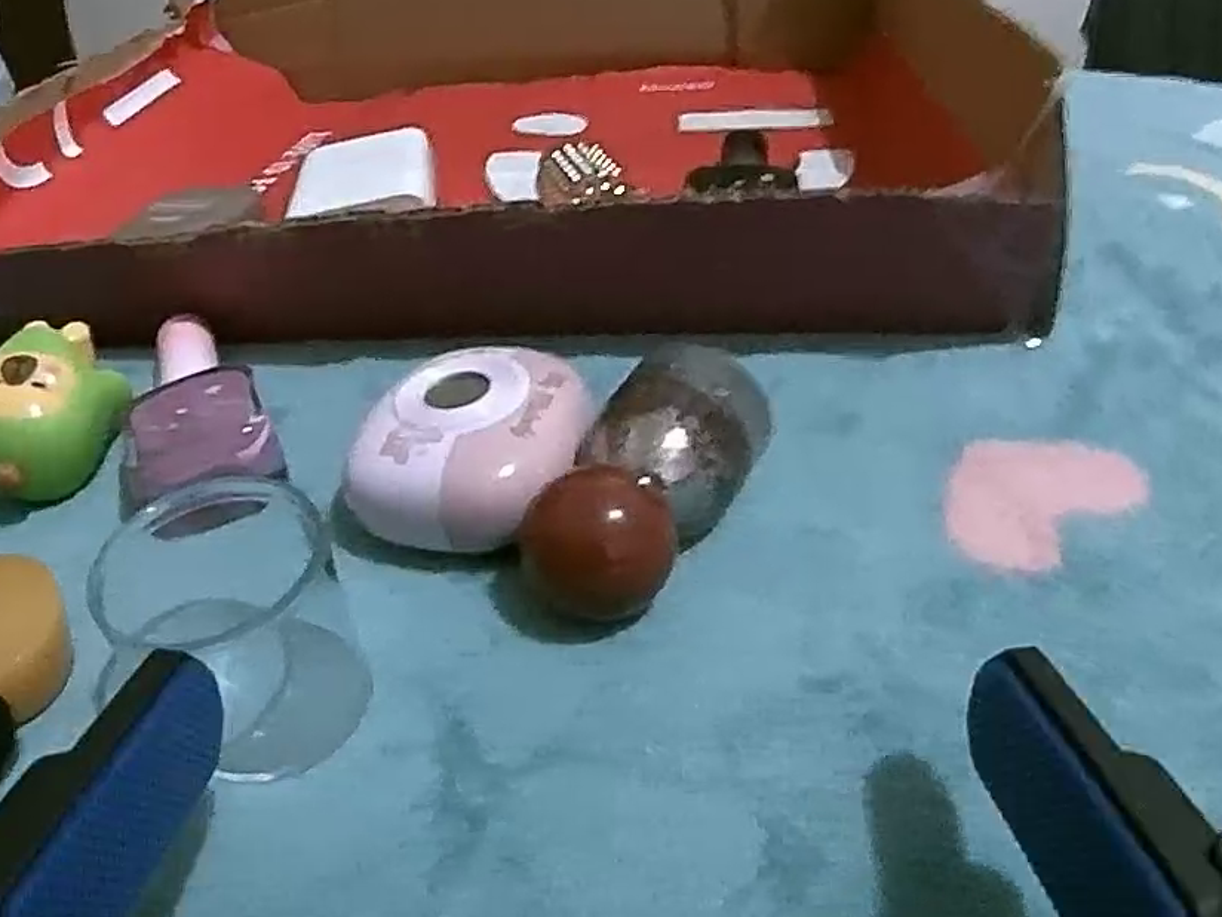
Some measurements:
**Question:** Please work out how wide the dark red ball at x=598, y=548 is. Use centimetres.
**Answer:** My estimate is 2.5 cm.

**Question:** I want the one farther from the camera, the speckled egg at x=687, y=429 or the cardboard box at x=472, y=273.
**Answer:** The cardboard box, I'd say.

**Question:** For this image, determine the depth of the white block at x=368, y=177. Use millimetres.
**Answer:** I'd estimate 265 mm.

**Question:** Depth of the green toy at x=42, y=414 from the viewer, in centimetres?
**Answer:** Depth: 18.2 cm.

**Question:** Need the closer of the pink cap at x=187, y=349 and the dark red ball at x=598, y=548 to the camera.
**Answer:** The dark red ball sits closer.

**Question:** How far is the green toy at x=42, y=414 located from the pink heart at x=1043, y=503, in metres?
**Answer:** The distance is about 0.217 m.

